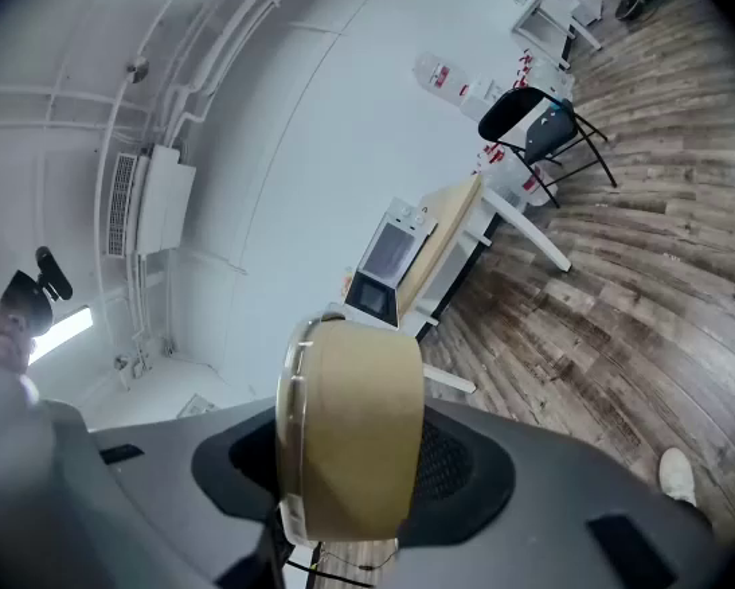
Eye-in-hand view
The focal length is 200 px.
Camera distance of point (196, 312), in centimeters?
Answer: 226 cm
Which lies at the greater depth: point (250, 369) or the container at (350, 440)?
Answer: Point (250, 369)
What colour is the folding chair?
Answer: The folding chair is black.
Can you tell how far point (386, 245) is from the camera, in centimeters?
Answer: 102 cm
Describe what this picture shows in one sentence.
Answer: A gripper holds a tan, round-sided object in a white-walled room with a wood-look floor, a table with appliances on it, and a black folding chair.
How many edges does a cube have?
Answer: Twelve edges
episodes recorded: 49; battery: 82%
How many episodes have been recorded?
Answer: 49 episodes have been recorded.
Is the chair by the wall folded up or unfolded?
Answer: The chair is unfolded and standing on the floor.
